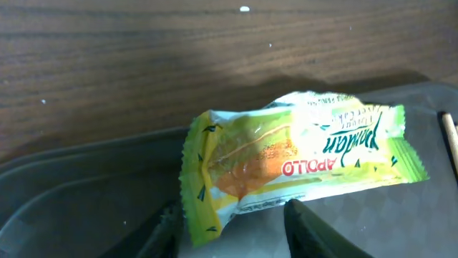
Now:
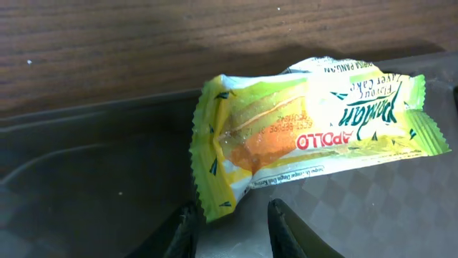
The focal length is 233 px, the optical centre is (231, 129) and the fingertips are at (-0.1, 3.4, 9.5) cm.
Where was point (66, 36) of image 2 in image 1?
[77, 76]
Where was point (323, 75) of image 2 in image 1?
[306, 107]
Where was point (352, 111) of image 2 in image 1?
[335, 140]
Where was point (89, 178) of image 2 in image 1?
[92, 208]
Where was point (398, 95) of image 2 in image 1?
[380, 124]
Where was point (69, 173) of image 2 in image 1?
[75, 203]
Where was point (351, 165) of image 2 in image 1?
[333, 192]
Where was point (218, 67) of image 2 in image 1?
[215, 101]
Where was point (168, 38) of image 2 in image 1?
[169, 75]
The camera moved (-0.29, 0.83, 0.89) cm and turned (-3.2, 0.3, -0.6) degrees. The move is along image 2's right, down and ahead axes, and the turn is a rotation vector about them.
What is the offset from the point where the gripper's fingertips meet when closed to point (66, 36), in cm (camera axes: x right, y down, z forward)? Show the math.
Same point in image 1: (77, 76)
Lens distortion: small
With the camera's turn undone = (77, 76) rotated by (3.2, -0.3, 0.6) degrees = (74, 60)
Parallax in y = 60 - 36 = 24 px
Pixels from centre = 60 - 129 = -69 px
Depth = (focal length · move down - pixels from centre · move ahead) / parallax = (233 · 0.83 - (-69) · 0.89) / 24 = (193.39 - (-61.41)) / 24 = 254.8 / 24 = 10.6 cm
Right of the camera = (x - centre x) · depth / focal length = (66 - 231) · 10.6 / 233 = -7.5 cm
Down from the camera = (y - centre y) · depth / focal length = (36 - 129) · 10.6 / 233 = -4.2 cm
From the fingertips = (right, down, depth) - fingertips = (-7.5, -4.2, 10.6) - (-0.1, 3.4, 9.5) = (-7.4, -7.6, 1.1) cm
Between the fingers? no
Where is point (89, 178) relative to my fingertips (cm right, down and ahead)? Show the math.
Same point in image 1: (92, 208)
Lens distortion: small
With the camera's turn undone = (92, 208) rotated by (3.2, -0.3, 0.6) degrees = (92, 193)
Parallax in y = 193 - 178 = 15 px
Pixels from centre = 193 - 129 = 64 px
Depth = (focal length · move down - pixels from centre · move ahead) / parallax = (233 · 0.83 - 64 · 0.89) / 15 = (193.39 - 56.96) / 15 = 136.43 / 15 = 9.1 cm
Right of the camera = (x - centre x) · depth / focal length = (89 - 231) · 9.1 / 233 = -5.5 cm
Down from the camera = (y - centre y) · depth / focal length = (178 - 129) · 9.1 / 233 = 1.9 cm
From the fingertips = (right, down, depth) - fingertips = (-5.5, 1.9, 9.1) - (-0.1, 3.4, 9.5) = (-5.4, -1.5, -0.4) cm
Between the fingers? no
